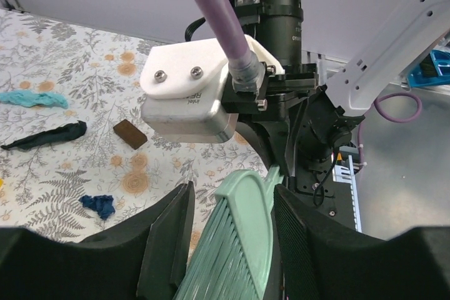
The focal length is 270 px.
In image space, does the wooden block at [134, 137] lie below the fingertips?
No.
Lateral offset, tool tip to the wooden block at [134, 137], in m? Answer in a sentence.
I need to move sideways to line up with the wooden block at [134, 137], and the move is 0.183 meters to the left.
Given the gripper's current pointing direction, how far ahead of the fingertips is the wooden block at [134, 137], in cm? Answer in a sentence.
The axial distance from the jaws to the wooden block at [134, 137] is 25.2 centimeters.
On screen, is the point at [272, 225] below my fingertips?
Yes.
